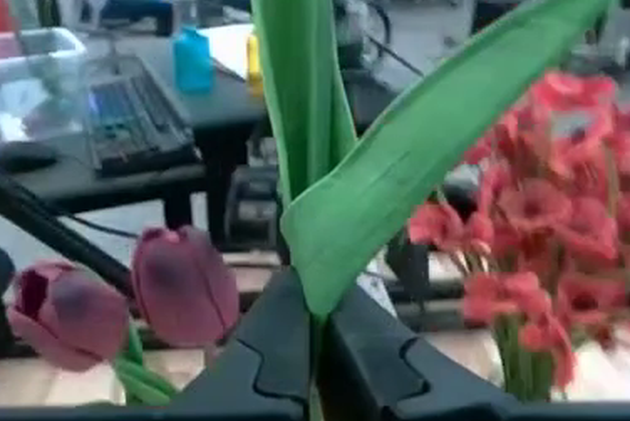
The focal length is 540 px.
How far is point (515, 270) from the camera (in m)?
0.285
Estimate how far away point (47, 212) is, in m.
0.527
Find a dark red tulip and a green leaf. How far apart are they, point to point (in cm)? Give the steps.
Dark red tulip: at (69, 316), depth ≈ 16.1 cm
Green leaf: at (146, 384), depth ≈ 21.4 cm
Offset in the image plane ≈ 4.1 cm
Depth offset = 21.4 - 16.1 = 5.3 cm
Distance = sqrt(offset in the image plane^2 + depth offset^2) = sqrt(4.1^2 + 5.3^2) = 6.7 cm
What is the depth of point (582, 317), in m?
0.269
